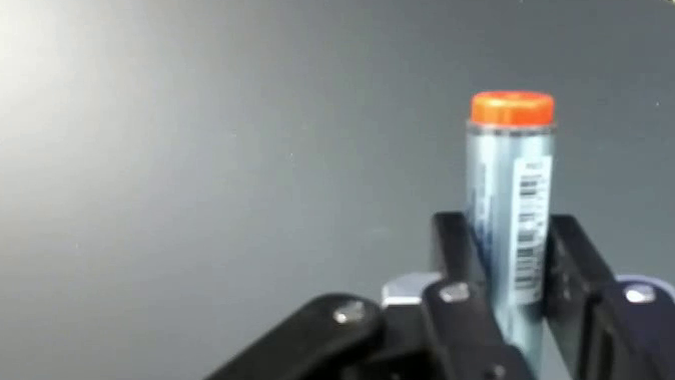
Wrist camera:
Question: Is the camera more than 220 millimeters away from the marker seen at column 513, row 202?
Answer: No

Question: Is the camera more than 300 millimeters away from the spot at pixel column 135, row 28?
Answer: Yes

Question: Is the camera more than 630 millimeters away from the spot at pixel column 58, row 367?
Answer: No

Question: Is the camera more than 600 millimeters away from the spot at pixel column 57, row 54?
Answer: No

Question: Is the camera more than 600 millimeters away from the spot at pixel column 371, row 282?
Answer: No

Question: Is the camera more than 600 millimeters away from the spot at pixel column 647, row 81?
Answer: No

